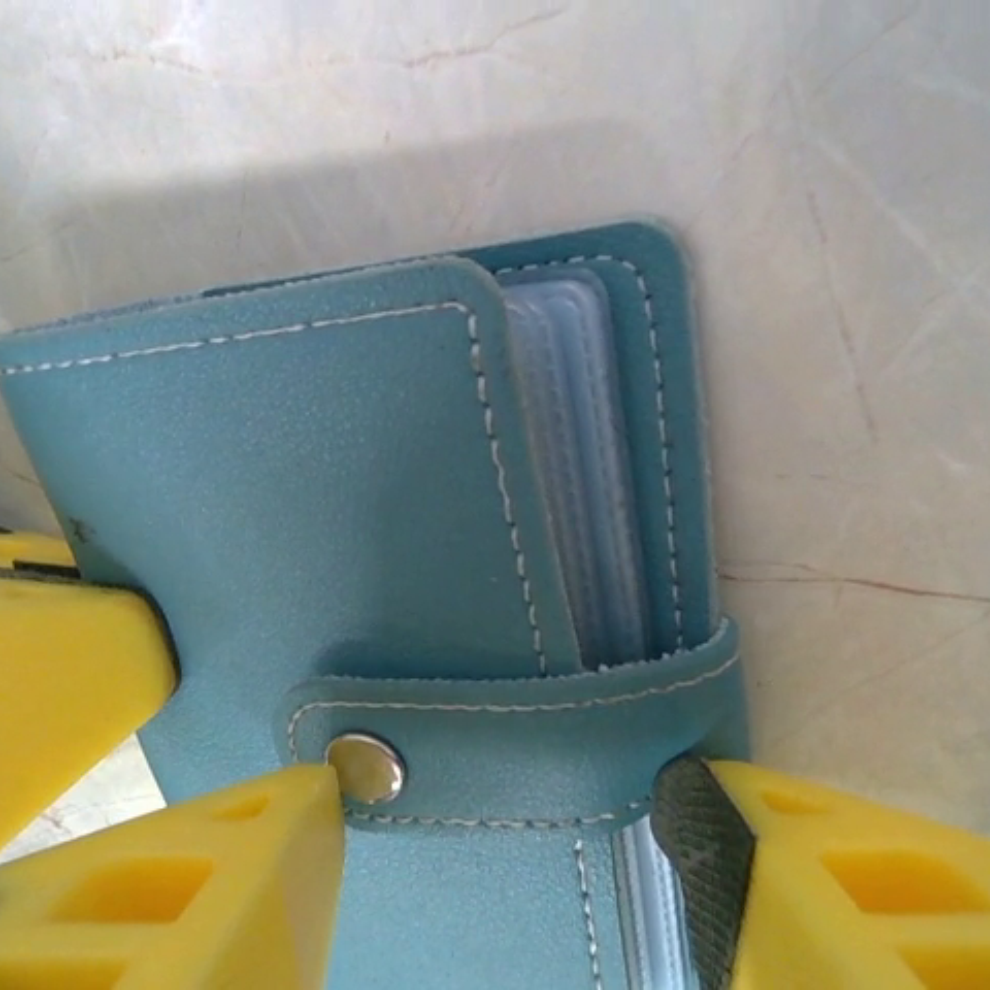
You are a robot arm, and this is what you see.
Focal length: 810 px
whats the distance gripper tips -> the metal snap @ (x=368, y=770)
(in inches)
0.7 in
